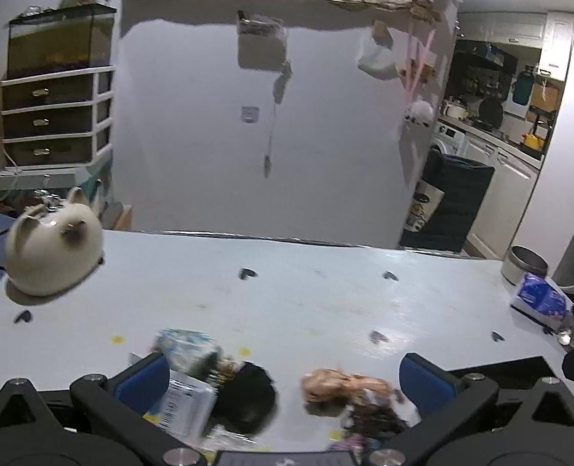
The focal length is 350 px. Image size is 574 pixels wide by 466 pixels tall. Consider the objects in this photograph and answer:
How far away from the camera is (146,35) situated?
3.059 ft

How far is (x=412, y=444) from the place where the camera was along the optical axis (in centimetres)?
6.0

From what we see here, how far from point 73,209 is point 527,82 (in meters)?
3.199

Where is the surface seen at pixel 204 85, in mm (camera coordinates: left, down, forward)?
(264, -488, 1052)

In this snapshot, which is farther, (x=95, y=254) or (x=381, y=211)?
(x=381, y=211)

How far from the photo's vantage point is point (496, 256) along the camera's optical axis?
210.1 cm

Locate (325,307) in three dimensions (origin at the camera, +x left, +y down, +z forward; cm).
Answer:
(-5.7, 11.0, 50.7)

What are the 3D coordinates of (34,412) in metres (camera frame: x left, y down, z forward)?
(0.062, 0.042, 0.060)

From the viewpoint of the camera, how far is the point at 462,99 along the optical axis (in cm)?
303.0

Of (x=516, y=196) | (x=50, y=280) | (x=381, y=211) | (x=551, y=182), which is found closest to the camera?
(x=50, y=280)

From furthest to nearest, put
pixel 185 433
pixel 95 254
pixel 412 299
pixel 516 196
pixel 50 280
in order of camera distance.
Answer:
pixel 516 196, pixel 412 299, pixel 95 254, pixel 50 280, pixel 185 433

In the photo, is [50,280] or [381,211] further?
[381,211]

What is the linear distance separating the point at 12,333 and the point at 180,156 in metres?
0.899

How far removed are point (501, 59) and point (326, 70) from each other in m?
2.338

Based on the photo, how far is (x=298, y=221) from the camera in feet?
4.320

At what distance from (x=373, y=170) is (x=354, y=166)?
3.04 inches

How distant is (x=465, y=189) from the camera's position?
138.7 centimetres

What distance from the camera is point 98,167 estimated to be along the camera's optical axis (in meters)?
0.974

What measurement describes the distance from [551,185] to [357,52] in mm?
1462

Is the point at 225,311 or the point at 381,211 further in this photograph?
the point at 381,211

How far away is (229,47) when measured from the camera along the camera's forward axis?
994 mm

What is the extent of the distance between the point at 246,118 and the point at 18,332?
95.2 centimetres

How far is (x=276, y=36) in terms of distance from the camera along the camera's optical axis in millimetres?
988
